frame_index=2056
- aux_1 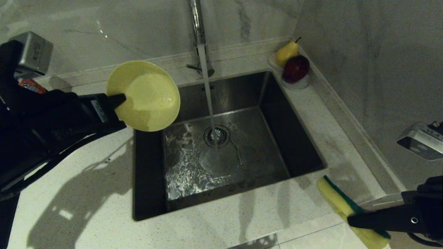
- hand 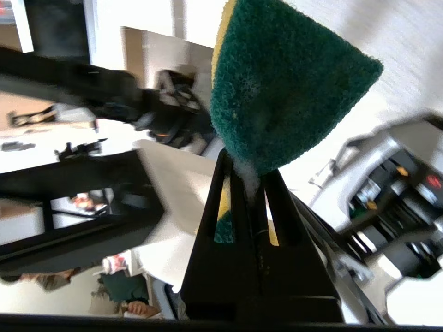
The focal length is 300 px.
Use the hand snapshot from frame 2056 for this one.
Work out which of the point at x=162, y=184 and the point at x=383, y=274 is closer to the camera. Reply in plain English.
Of the point at x=162, y=184 and the point at x=383, y=274, the lower depth value goes to the point at x=162, y=184.
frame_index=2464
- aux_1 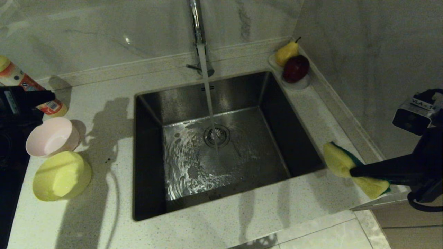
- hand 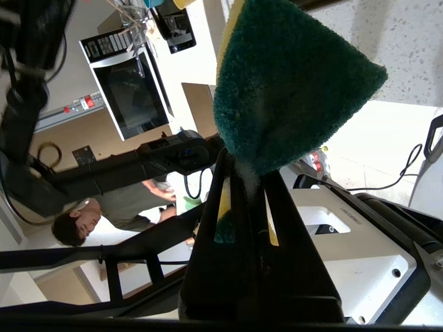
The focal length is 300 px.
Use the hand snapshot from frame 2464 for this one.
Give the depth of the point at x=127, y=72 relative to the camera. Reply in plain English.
The distance between the lens and the point at x=127, y=72 is 55.4 inches.
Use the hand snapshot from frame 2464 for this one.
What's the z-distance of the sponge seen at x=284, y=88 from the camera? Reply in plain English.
The sponge seen at x=284, y=88 is at a depth of 3.7 inches.
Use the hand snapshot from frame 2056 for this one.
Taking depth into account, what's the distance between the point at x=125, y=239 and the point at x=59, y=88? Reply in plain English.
A string stretched from the point at x=125, y=239 to the point at x=59, y=88 would measure 13.8 inches.
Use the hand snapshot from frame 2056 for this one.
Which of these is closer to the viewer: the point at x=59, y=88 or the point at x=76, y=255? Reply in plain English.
Of the two, the point at x=59, y=88 and the point at x=76, y=255, the one nearest the camera is the point at x=76, y=255.
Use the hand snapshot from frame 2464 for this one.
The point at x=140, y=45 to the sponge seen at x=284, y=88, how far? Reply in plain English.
Straight-line distance, the point at x=140, y=45 to the sponge seen at x=284, y=88: 55.8 inches.
